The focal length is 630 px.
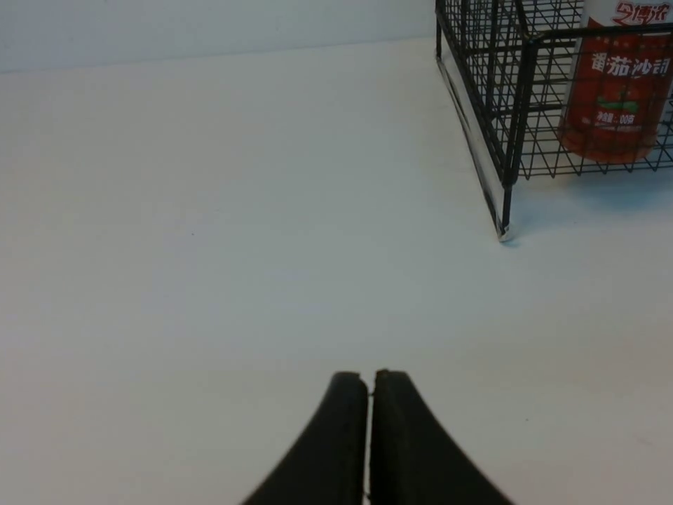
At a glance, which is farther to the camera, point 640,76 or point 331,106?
point 331,106

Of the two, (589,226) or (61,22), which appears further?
(61,22)

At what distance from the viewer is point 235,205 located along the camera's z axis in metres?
0.402

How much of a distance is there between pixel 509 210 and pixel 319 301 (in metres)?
0.118

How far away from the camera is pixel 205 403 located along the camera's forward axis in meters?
0.291

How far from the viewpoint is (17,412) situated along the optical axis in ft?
0.964

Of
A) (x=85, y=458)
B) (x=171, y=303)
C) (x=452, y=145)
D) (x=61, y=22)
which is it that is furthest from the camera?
(x=61, y=22)

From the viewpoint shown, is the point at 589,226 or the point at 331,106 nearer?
the point at 589,226

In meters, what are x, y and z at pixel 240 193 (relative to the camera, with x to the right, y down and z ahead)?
(-0.062, -0.038, 0.412)

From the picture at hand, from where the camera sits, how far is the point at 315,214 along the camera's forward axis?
39.1 centimetres

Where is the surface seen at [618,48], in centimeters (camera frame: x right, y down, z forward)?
(13.5, -9.7, 30.1)

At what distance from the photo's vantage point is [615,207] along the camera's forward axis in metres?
0.379

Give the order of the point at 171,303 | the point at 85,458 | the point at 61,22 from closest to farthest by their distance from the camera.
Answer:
the point at 85,458
the point at 171,303
the point at 61,22

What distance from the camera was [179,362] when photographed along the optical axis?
0.310 m

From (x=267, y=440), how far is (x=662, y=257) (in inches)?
9.24

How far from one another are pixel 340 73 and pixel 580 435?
0.363 m

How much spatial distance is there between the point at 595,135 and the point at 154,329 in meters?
0.256

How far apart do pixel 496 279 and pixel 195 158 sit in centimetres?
22.8

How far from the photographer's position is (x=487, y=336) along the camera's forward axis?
310 mm

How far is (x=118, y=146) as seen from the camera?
1.518 ft

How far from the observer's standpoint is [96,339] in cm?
32.4

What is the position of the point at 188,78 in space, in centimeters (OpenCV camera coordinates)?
(-12.4, -14.6, 53.9)

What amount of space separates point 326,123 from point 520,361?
0.247 meters
